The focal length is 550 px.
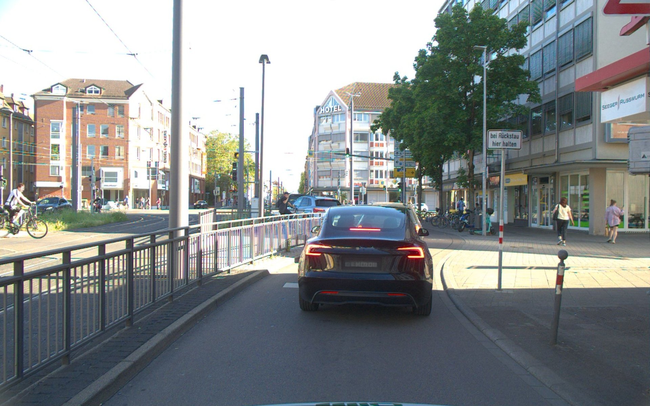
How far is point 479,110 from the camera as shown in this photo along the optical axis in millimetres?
27722

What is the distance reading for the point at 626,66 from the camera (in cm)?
818

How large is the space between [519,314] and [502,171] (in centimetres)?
2613

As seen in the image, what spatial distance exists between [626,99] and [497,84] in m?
21.4

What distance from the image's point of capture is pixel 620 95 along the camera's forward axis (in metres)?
8.85

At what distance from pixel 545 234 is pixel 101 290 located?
2370cm

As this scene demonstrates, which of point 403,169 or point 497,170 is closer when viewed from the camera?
point 497,170

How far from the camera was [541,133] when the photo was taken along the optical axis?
1234 inches

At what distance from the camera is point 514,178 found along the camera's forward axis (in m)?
31.3

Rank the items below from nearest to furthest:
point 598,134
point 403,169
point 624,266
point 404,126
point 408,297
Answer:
point 408,297 → point 624,266 → point 598,134 → point 404,126 → point 403,169

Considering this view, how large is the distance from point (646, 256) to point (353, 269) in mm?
13494

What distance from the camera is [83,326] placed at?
4.83m

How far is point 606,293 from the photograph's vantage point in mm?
8966

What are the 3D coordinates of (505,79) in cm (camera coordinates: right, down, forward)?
(893, -584, 2784)

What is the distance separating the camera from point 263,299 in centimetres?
841

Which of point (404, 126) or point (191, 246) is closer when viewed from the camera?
point (191, 246)

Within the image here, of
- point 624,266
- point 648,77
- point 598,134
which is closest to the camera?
point 648,77

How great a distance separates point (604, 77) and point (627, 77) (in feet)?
1.12

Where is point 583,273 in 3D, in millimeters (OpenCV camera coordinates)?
(5397, 1506, 11665)

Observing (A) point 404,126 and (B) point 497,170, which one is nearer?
(A) point 404,126

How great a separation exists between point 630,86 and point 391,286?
5.17 m

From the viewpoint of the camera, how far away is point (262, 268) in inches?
436

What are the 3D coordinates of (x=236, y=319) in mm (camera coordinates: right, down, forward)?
(-1192, 1461, 6975)
